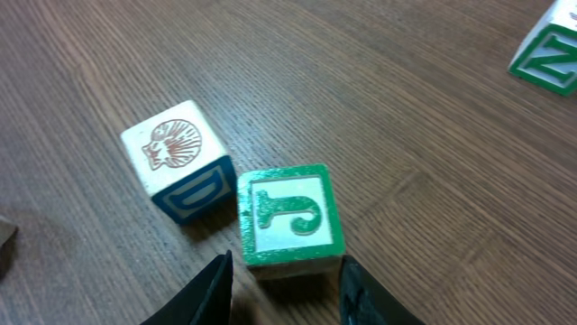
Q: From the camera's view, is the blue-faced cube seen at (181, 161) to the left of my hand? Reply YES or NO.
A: YES
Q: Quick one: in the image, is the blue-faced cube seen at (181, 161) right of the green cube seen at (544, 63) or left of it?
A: left
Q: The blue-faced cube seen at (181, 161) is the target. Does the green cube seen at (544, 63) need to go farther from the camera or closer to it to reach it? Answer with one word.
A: closer
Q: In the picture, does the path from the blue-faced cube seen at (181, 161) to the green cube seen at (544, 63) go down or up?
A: up
